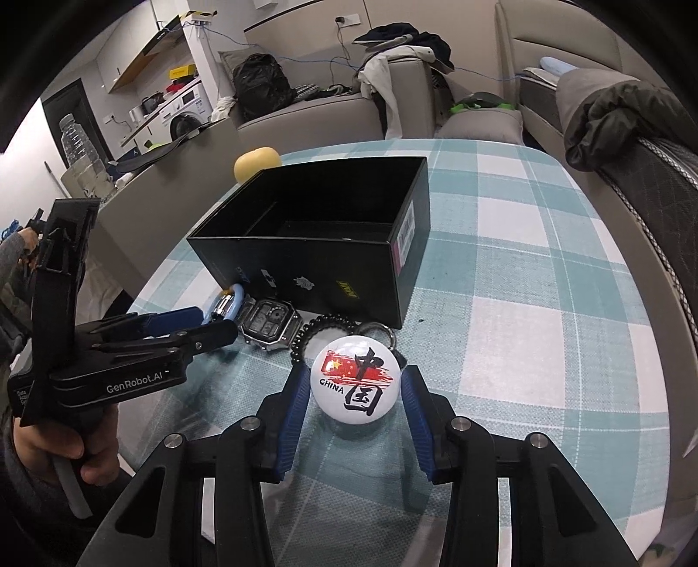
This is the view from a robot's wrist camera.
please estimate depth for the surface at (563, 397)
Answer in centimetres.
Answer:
12.0 centimetres
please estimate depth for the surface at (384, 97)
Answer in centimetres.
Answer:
94.0 centimetres
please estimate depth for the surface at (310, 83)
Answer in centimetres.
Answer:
137.8 centimetres
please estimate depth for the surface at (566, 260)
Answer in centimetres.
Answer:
18.4 centimetres
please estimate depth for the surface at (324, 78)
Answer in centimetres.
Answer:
132.5 centimetres
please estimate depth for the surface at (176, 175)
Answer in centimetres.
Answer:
36.6 centimetres
